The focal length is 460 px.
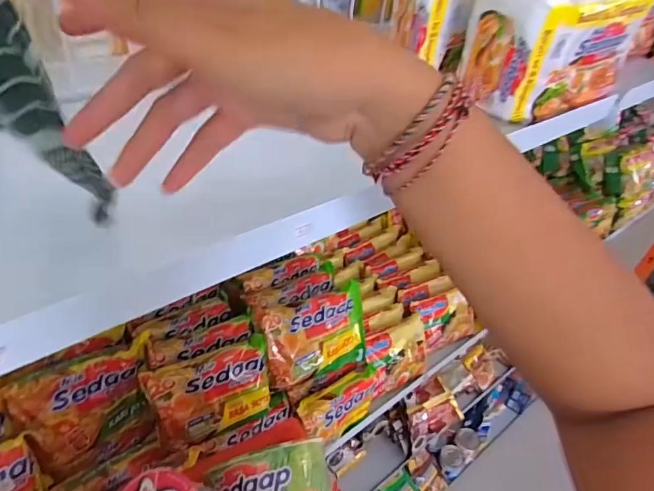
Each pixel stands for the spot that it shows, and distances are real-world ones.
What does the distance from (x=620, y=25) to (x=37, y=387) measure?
68.9 centimetres

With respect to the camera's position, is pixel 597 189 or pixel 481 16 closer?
pixel 481 16

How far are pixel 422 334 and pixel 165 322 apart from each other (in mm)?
381

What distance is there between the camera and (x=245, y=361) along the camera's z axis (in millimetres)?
499

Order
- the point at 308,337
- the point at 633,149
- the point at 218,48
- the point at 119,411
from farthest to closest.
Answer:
the point at 633,149 → the point at 308,337 → the point at 119,411 → the point at 218,48

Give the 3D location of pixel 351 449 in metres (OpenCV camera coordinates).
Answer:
(0.050, 0.433, 0.957)

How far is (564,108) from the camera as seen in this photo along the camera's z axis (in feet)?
1.723

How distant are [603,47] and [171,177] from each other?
1.607 ft

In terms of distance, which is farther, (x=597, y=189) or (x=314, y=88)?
(x=597, y=189)

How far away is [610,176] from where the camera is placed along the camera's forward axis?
1094 millimetres

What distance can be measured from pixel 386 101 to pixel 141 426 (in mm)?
477

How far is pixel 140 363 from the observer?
1.598ft

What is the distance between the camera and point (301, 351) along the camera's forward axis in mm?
550

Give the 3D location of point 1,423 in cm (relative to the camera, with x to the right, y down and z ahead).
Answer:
(-31.4, 17.2, 41.4)

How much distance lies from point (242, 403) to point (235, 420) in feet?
0.071

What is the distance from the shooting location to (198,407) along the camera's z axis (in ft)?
1.556

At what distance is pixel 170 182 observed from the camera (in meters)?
0.233

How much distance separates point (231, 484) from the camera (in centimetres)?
34.9

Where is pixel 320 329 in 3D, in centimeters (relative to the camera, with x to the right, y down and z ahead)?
(-1.0, 10.4, 56.3)

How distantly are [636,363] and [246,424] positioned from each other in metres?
0.406

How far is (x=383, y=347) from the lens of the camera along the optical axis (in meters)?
0.661

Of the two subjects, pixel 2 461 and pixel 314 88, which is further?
pixel 2 461

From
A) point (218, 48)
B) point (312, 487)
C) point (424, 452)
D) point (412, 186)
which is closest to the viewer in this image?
point (218, 48)
